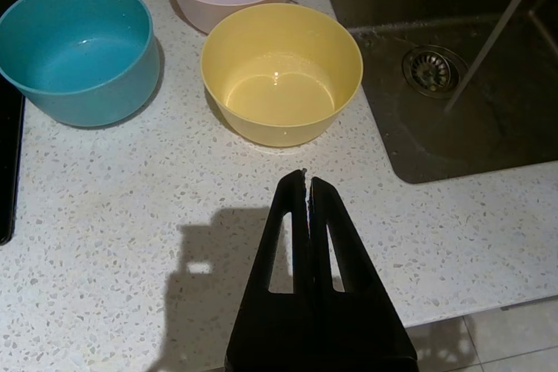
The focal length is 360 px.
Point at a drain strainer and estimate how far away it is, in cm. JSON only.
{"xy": [432, 66], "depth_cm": 35.8}
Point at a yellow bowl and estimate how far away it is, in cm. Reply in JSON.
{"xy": [280, 59], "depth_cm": 33.4}
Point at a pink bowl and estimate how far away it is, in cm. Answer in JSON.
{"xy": [213, 12], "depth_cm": 31.7}
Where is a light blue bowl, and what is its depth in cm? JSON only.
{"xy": [72, 46], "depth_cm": 32.9}
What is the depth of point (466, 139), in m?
0.321
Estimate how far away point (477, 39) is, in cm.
37.5
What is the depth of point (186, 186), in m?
0.290
